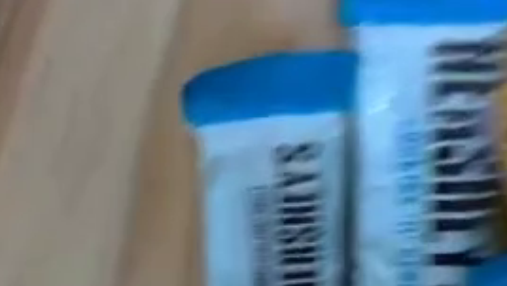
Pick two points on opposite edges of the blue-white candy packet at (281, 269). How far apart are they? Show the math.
Physical size: about 2.7 cm
Edges: (205, 269), (343, 270)
Size in the image = sqrt((343 - 205)^2 + (270 - 269)^2) = 138 px
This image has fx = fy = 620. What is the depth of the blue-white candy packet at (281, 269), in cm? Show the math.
Depth = focal length * physical size / size in the image = 620 * 2.7 / 138 = 12.1 cm
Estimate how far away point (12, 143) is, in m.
0.130
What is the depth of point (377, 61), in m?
0.113
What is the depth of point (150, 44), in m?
0.124
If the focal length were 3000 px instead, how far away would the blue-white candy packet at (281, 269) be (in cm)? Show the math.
Depth = focal length * physical size / size in the image = 3000 * 2.7 / 138 = 58.7 cm
